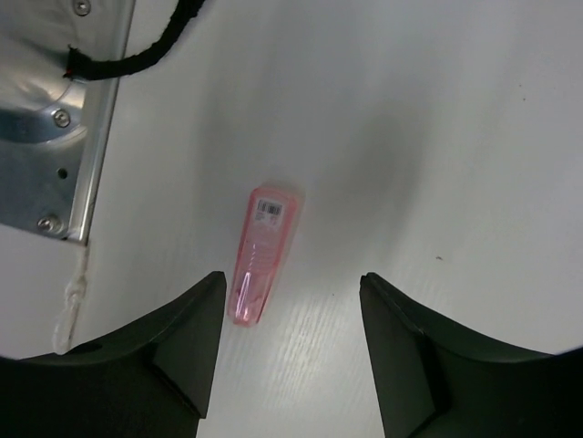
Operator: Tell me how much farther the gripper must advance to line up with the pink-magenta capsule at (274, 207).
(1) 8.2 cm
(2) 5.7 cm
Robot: (2)
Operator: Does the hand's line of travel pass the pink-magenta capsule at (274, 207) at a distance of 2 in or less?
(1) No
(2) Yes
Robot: (2)
